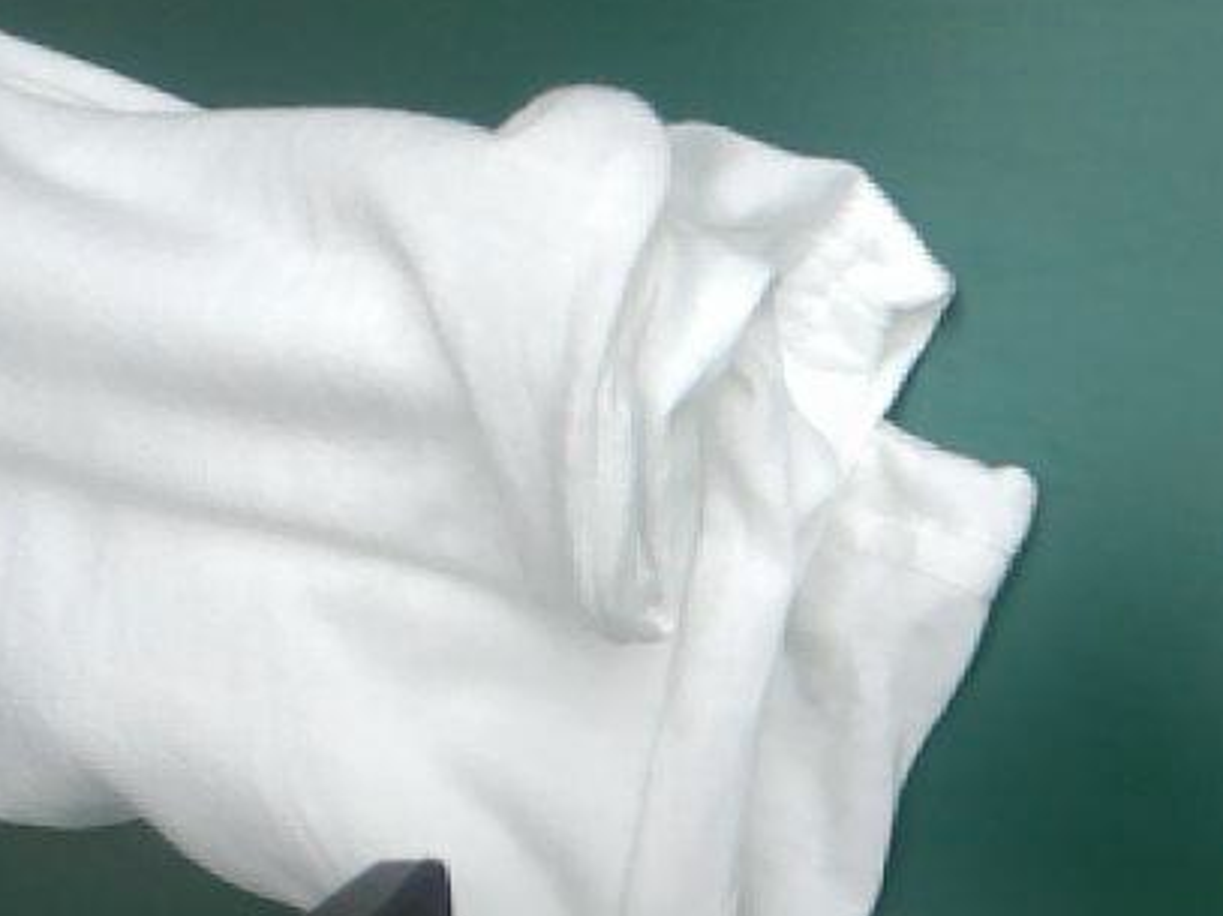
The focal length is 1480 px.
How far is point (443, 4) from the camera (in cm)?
24.5
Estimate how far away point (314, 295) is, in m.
0.22
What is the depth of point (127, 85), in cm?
24.6
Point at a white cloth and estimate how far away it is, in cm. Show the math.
Location: (377, 485)
Edge pixels: (207, 865), (506, 124)
Size in pixels = √((506 − 207)² + (865 − 124)²) = 799 px
True size ≈ 12.0 cm
Distance = focal length × true size / size in pixels = 1480 × 12.0 / 799 = 22.2 cm
